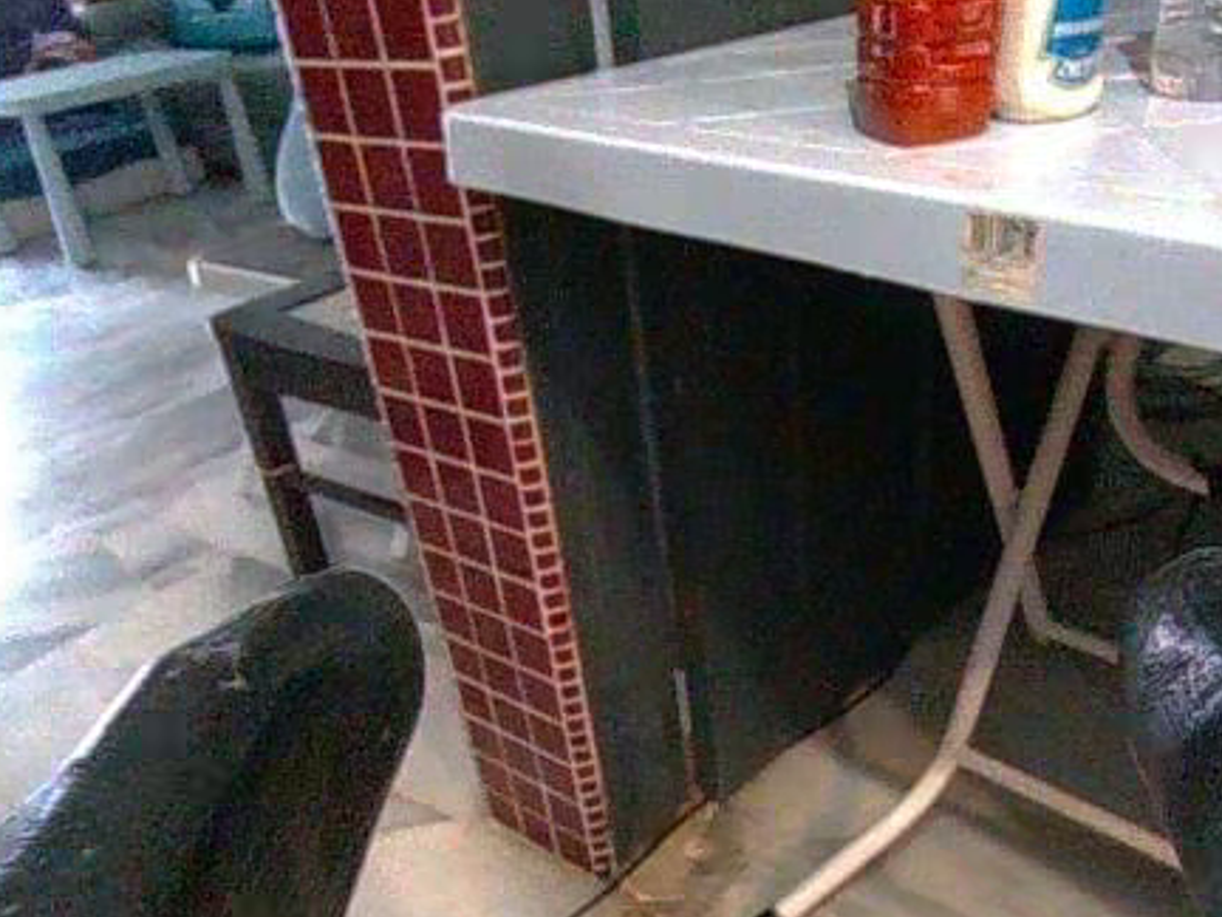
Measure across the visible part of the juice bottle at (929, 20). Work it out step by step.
Physical size ≈ 6.2 cm
Edge pixels: (858, 17), (999, 23)
Size in pixels = √((999 - 858)² + (23 - 17)²) = 141 px
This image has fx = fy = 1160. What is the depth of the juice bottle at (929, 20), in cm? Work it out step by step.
Depth = focal length × physical size / size in pixels = 1160 × 6.2 / 141 = 51.0 cm
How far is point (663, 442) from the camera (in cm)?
92.3
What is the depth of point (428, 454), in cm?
89.8
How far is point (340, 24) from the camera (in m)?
0.727
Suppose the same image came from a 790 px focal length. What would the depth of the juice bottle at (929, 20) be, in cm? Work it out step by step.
Depth = focal length × physical size / size in pixels = 790 × 6.2 / 141 = 34.7 cm
